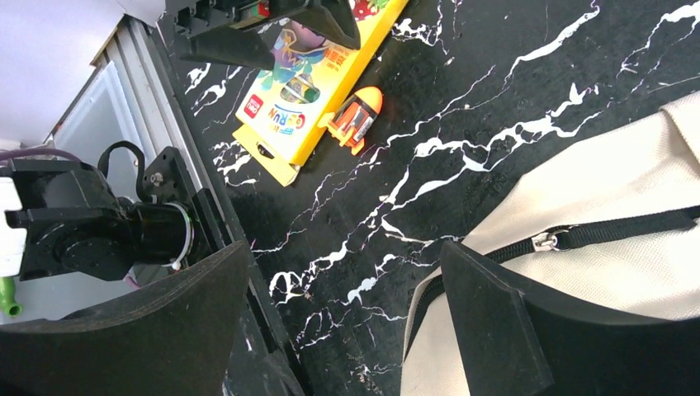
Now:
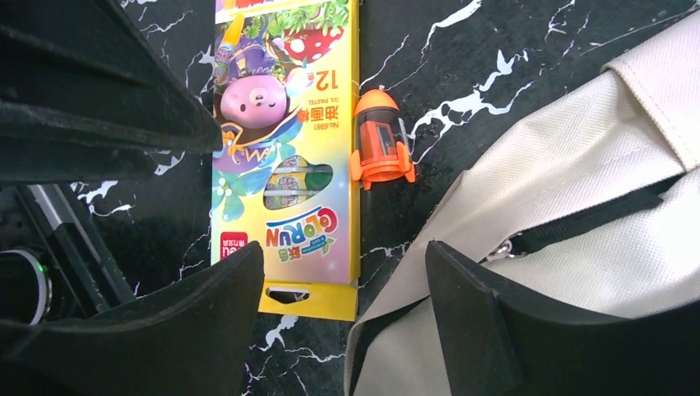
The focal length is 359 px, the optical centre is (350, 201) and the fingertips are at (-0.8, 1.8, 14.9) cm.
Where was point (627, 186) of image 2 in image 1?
[667, 206]
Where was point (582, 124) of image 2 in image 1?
[632, 151]
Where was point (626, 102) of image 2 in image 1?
[678, 139]
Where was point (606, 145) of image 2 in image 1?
[654, 172]
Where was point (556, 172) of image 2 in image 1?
[603, 187]
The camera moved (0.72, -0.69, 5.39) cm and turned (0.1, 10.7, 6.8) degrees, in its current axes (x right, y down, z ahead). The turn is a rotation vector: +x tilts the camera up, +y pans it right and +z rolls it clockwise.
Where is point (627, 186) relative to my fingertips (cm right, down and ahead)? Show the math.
Match in image 1: (667, 206)
Lens distortion: small
Without the rotation = (667, 206) rotated by (-0.1, -10.7, -6.8) degrees = (562, 177)
Disparity in x = 562 - 627 = -65 px
Pixels from centre = 562 - 350 = 212 px
Depth = (focal length × move right - pixels from centre × move ahead) / disparity = (359 × 0.72 - 212 × 5.39) / (-65) = (258.48 - 1142.68) / (-65) = -884.2 / (-65) = 13.6 cm
Right of the camera ≈ 10.7 cm
Down from the camera ≈ -0.6 cm
Offset = (right, down, depth) - fingertips = (10.7, -0.6, 13.6) - (-0.8, 1.8, 14.9) = (11.5, -2.4, -1.3) cm
Is that point where the fingertips would close? no
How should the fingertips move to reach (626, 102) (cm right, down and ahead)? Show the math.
Match in image 1: (678, 139)
Lens distortion: small
Without the rotation = (678, 139) rotated by (-0.1, -10.7, -6.8) degrees = (564, 118)
Disparity in x = 564 - 626 = -62 px
Pixels from centre = 564 - 350 = 214 px
Depth = (focal length × move right - pixels from centre × move ahead) / disparity = (359 × 0.72 - 214 × 5.39) / (-62) = (258.48 - 1153.46) / (-62) = -894.98 / (-62) = 14.4 cm
Right of the camera = (x - centre x) × depth / focal length = (626 - 350) × 14.4 / 359 = 11.1 cm
Down from the camera = (y - centre y) × depth / focal length = (102 - 201) × 14.4 / 359 = -4.0 cm
Offset = (right, down, depth) - fingertips = (11.1, -4.0, 14.4) - (-0.8, 1.8, 14.9) = (11.9, -5.8, -0.5) cm
Is that point where the fingertips would close? no
